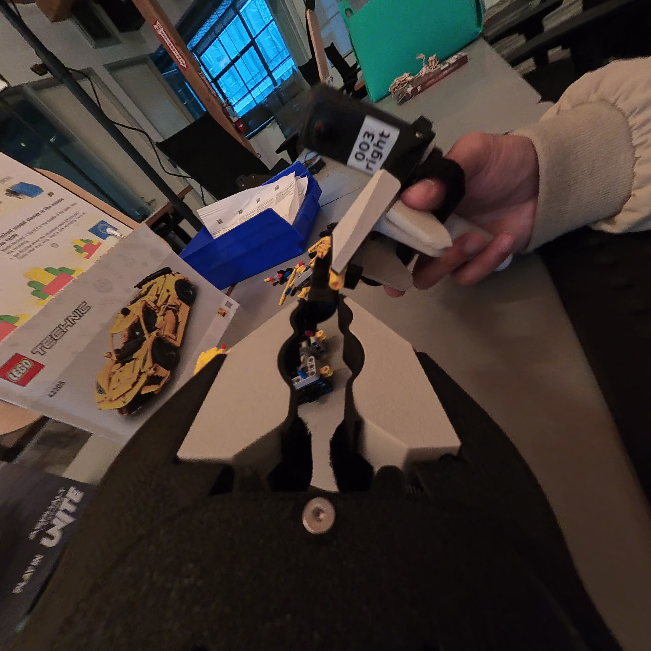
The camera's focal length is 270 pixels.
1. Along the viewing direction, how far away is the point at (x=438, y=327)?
24.7 centimetres.
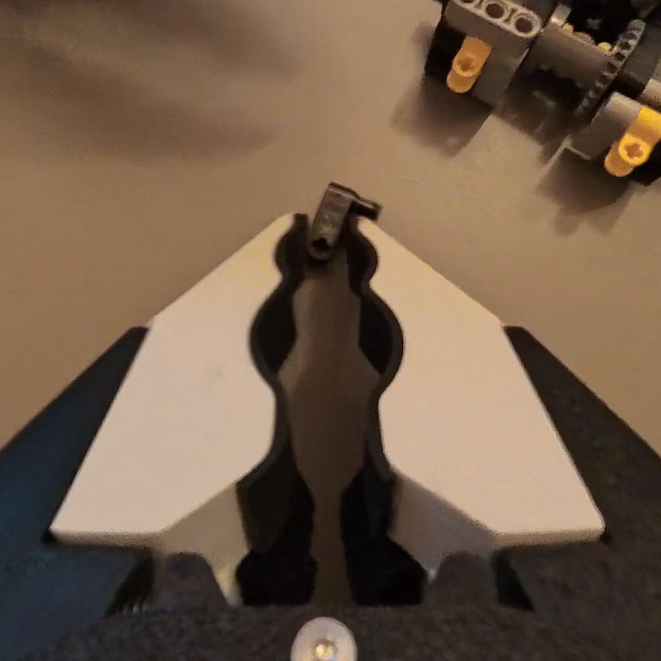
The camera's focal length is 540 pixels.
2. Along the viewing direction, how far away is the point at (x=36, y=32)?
15.3 centimetres.
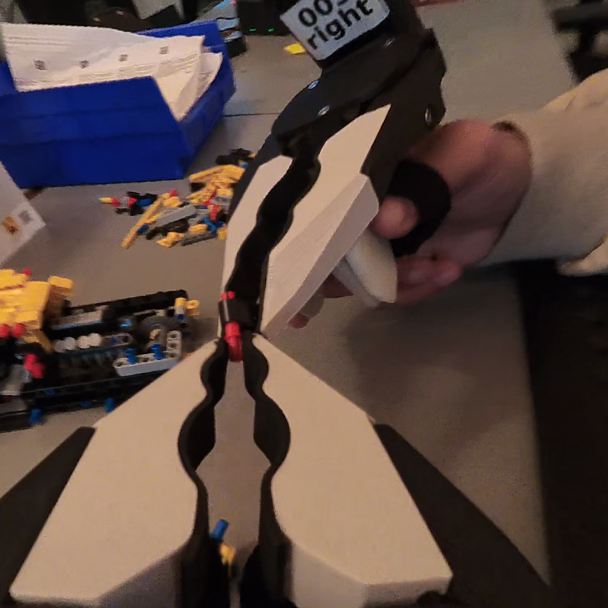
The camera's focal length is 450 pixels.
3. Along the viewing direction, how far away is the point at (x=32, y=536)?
6.1 centimetres.
